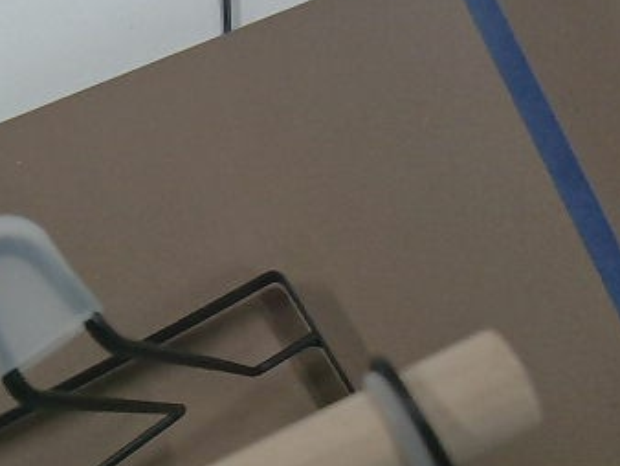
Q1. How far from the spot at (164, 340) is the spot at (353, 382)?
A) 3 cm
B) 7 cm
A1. B

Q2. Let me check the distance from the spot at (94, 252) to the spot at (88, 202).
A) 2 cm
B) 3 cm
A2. A

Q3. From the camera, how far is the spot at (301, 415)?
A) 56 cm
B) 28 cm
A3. B

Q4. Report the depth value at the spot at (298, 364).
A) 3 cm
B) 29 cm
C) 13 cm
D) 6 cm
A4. B

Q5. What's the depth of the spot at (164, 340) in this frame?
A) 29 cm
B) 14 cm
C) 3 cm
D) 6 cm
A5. A

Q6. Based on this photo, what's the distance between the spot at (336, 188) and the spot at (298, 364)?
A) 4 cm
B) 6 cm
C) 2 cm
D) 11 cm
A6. B

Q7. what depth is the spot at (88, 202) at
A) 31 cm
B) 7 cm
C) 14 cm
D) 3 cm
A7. A

